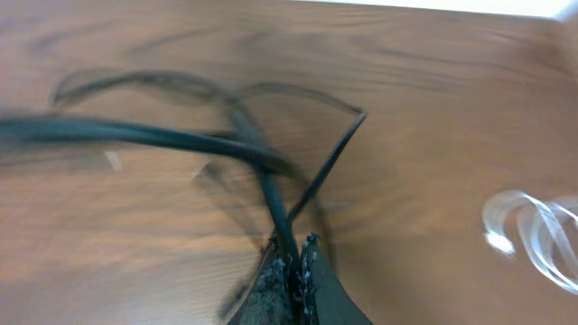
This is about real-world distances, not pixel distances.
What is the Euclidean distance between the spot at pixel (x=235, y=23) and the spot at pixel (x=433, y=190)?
In the real scene, the spot at pixel (x=235, y=23) and the spot at pixel (x=433, y=190) are separated by 0.335 m, point to point.
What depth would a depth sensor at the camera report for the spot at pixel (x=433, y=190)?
The scene depth at the spot at pixel (x=433, y=190) is 0.362 m.
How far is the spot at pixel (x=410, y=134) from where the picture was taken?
The camera's distance to the spot at pixel (x=410, y=134) comes out to 0.383 m.
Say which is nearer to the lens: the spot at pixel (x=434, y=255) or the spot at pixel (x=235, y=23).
Between the spot at pixel (x=434, y=255) and the spot at pixel (x=235, y=23), the one that comes first in depth is the spot at pixel (x=434, y=255).
